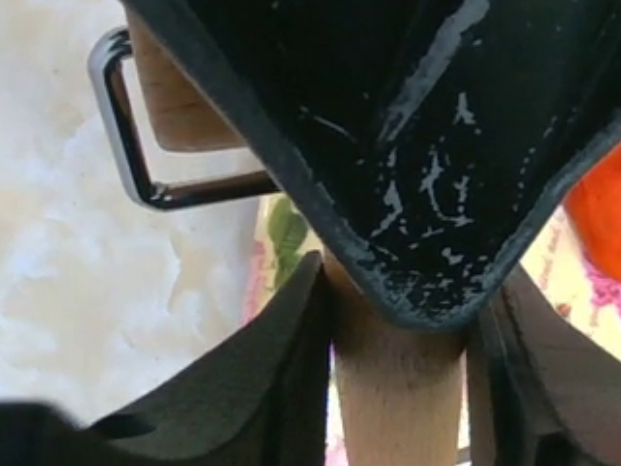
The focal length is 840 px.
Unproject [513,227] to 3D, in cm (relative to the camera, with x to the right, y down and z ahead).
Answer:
(2.4, -0.1, 9.5)

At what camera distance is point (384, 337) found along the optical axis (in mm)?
131

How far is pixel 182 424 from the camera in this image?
7.6cm

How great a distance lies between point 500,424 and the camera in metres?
0.097

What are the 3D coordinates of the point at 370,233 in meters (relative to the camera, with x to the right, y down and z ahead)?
(0.007, 0.000, 0.092)

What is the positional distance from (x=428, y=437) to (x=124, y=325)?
0.173m

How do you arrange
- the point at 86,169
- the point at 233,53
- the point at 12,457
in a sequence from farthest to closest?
1. the point at 86,169
2. the point at 233,53
3. the point at 12,457

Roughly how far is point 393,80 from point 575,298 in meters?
0.233

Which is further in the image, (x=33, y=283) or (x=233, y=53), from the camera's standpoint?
(x=33, y=283)

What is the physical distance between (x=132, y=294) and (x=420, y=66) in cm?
24.4

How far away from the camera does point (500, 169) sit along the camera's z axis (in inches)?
3.45

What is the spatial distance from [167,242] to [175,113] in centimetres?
21.7

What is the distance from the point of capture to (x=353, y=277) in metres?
0.098

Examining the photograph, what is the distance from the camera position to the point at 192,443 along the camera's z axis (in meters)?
0.070

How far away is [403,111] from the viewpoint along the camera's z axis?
0.081m

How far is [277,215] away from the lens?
290 millimetres

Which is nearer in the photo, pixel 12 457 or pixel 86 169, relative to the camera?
pixel 12 457

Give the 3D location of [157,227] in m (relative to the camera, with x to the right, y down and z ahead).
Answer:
(-0.052, -0.003, 0.301)

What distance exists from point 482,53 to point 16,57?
0.248m

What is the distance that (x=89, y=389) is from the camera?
317mm

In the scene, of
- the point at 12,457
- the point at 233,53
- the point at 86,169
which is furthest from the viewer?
the point at 86,169

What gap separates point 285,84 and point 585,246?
22.8 cm
